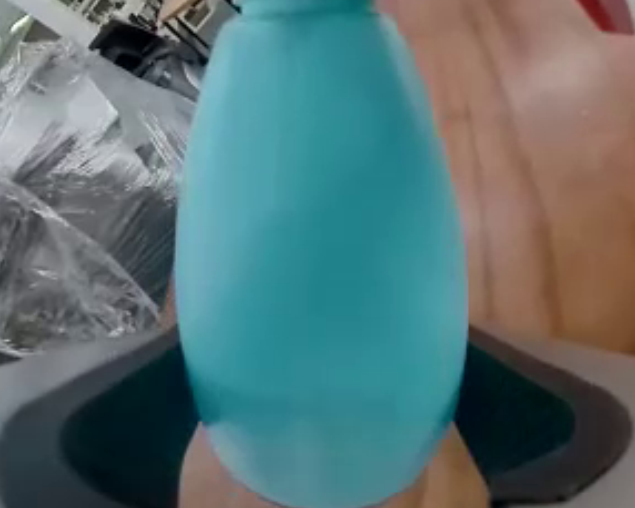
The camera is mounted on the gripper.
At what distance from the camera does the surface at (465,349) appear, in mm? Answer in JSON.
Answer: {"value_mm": 74}
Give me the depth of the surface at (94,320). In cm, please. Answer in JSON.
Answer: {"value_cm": 56.3}
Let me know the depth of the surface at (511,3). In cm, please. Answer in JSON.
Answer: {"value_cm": 23.3}
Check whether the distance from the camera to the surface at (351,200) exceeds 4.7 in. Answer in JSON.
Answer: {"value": false}
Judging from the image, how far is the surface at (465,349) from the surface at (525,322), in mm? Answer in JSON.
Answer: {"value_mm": 157}
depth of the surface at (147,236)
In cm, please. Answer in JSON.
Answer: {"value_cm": 57.9}
